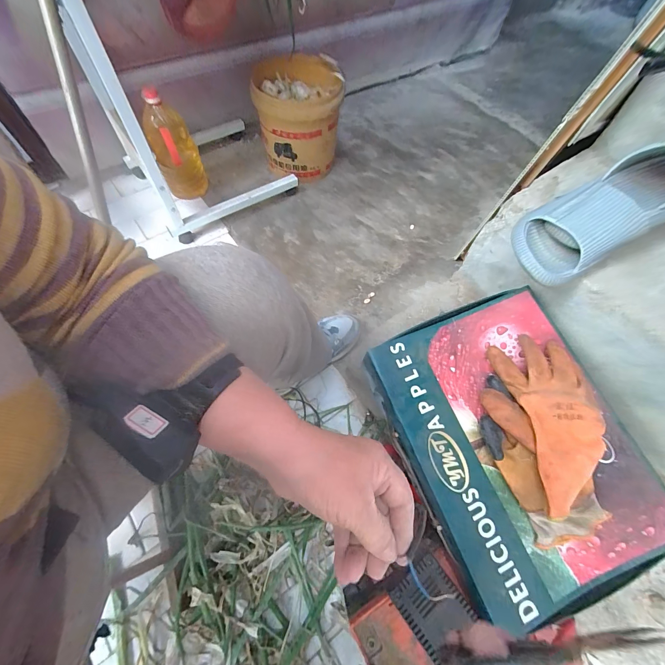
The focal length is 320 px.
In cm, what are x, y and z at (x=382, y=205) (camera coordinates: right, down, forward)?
(15.6, -39.2, 99.6)

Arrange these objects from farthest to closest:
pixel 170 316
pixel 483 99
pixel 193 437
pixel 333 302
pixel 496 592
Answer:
pixel 483 99, pixel 333 302, pixel 496 592, pixel 170 316, pixel 193 437

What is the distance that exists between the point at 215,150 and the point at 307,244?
1.703 feet

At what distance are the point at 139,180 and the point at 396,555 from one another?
3.934 ft

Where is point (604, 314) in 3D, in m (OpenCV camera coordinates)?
(0.374, -0.025, 0.442)

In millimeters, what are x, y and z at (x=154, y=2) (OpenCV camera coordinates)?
(-428, -796, 775)

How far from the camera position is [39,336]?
8.30 inches

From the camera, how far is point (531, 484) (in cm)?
39.5

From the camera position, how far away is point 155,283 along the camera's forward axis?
240 mm

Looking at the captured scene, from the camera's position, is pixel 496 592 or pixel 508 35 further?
pixel 508 35

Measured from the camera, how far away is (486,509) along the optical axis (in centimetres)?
40.0

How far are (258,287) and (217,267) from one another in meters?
0.04

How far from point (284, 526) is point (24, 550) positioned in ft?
1.54

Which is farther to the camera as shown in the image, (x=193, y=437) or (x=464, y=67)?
(x=464, y=67)

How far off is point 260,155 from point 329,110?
1.108 feet

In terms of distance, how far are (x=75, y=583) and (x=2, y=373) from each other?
0.17 m

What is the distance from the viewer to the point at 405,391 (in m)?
0.44

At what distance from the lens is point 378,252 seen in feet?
3.01

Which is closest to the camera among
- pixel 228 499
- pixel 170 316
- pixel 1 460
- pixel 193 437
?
pixel 1 460

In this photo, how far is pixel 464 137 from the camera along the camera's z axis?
112.2 cm

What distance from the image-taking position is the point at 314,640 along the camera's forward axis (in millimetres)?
546

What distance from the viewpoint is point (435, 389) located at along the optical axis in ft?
1.48

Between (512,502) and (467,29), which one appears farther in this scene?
(467,29)
